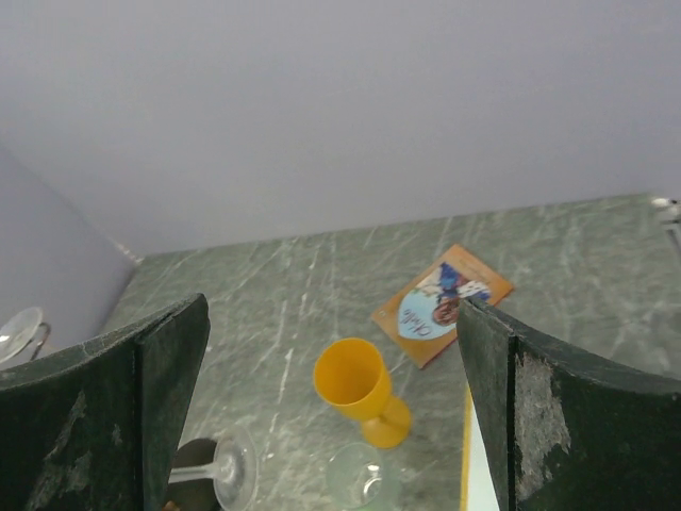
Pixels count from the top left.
The orange cup at (356, 389) lies at roughly 54.1 cm from the camera.
The surface at (420, 414) is at a depth of 58.2 cm.
Judging by eye, the surface at (300, 115) is 67.5 cm from the camera.
The range from the camera to the surface at (569, 232) is 69.0 cm.
